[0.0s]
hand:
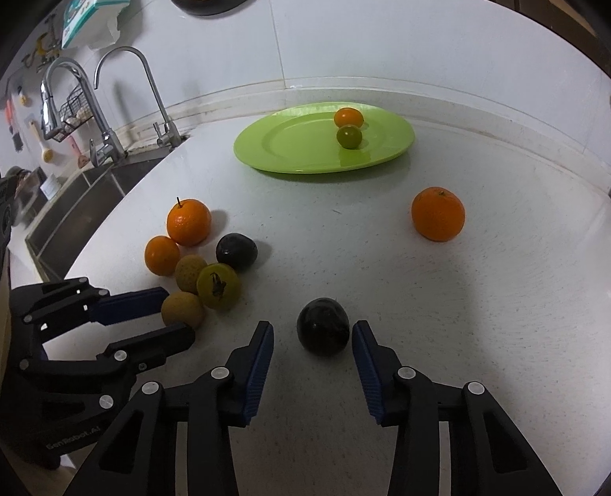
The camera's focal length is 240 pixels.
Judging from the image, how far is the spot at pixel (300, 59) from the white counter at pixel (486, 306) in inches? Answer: 16.4 inches.
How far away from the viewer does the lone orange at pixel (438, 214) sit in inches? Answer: 5.7 inches.
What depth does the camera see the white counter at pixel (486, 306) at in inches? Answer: 4.9 inches.
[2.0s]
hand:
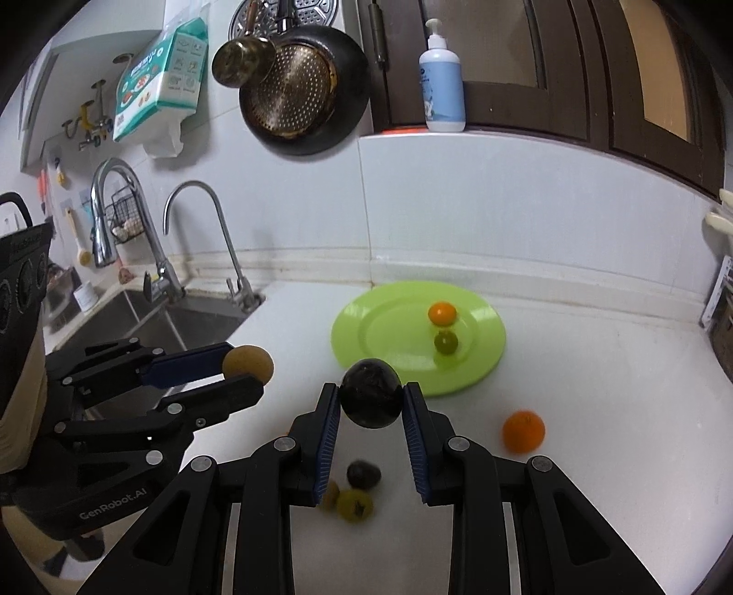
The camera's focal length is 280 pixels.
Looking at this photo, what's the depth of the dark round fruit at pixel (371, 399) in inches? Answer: 4.4 inches.
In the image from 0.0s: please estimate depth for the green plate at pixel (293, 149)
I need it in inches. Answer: 10.5 inches.
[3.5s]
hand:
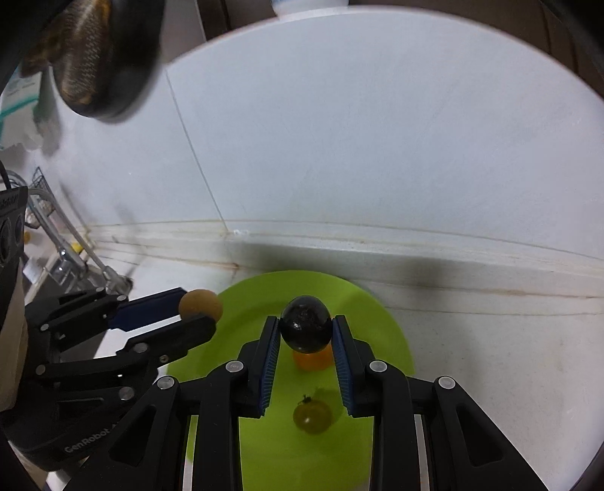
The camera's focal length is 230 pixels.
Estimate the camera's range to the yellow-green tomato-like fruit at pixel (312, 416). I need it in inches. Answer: 5.3 inches.
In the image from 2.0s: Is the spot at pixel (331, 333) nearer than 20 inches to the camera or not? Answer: Yes.
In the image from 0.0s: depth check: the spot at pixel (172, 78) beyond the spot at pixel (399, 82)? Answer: Yes.
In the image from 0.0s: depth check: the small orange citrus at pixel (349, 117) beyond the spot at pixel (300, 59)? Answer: No.
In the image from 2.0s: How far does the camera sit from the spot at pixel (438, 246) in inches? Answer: 16.6 inches.
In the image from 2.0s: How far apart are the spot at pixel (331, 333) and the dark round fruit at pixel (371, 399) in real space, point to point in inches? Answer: 9.7 inches.
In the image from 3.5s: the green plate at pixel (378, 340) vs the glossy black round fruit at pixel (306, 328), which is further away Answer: The green plate.
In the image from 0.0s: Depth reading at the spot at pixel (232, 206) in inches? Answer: 8.6 inches.
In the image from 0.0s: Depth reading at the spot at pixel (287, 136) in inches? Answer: 11.6 inches.
